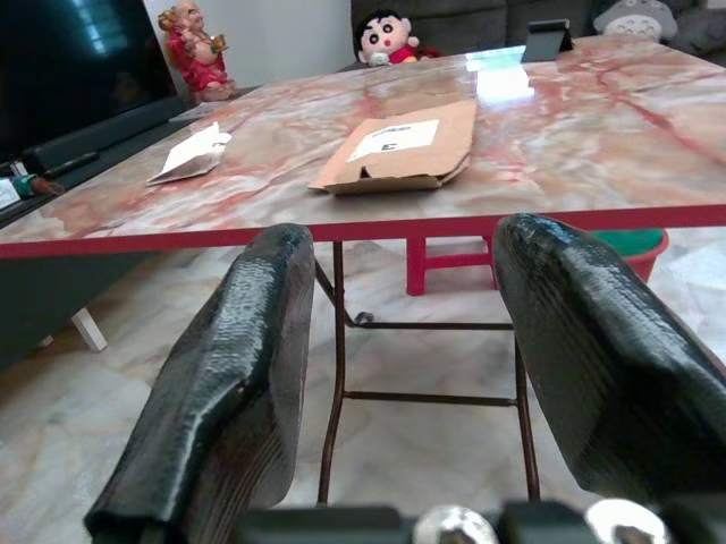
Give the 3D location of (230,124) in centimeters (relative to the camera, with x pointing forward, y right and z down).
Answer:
(84.4, -23.7, -26.2)

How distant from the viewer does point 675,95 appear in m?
0.55

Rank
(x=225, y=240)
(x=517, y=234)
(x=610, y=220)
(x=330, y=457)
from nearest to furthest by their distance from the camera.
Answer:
1. (x=517, y=234)
2. (x=610, y=220)
3. (x=225, y=240)
4. (x=330, y=457)

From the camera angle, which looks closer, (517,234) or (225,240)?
(517,234)

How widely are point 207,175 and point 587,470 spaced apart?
23.27 inches

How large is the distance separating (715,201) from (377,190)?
25.9 cm

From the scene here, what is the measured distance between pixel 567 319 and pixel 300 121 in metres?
0.74

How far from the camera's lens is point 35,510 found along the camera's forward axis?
1.06 metres

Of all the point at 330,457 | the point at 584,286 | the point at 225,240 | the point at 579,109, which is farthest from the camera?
the point at 330,457

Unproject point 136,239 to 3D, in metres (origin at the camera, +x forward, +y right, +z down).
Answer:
(0.462, -0.224, -0.027)

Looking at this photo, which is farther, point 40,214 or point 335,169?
point 40,214

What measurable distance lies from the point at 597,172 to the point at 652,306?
1.261 feet

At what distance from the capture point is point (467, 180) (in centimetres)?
42.4

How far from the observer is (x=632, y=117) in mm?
503

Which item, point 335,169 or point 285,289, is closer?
point 285,289

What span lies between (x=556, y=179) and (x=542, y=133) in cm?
13.4

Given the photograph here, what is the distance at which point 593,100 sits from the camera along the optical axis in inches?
22.82

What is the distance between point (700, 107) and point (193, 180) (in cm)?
59.2

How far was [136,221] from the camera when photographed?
0.49m

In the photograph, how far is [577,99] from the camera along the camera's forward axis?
59.7 centimetres

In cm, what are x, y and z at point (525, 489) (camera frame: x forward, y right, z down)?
(90.6, 32.9, 44.1)

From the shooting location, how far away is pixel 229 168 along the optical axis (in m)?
0.60

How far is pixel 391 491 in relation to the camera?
953 millimetres
